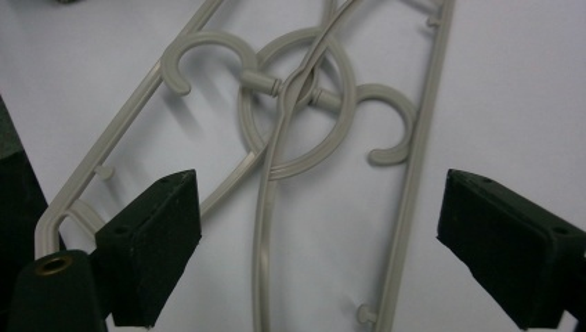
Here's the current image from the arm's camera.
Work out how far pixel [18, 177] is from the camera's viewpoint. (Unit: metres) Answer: 0.30 metres
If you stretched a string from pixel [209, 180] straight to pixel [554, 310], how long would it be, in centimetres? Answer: 18 centimetres
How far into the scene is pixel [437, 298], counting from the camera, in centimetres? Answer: 18 centimetres
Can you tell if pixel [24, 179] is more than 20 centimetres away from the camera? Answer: yes
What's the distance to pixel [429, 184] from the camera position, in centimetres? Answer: 20 centimetres
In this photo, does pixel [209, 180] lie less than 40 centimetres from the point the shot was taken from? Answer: yes
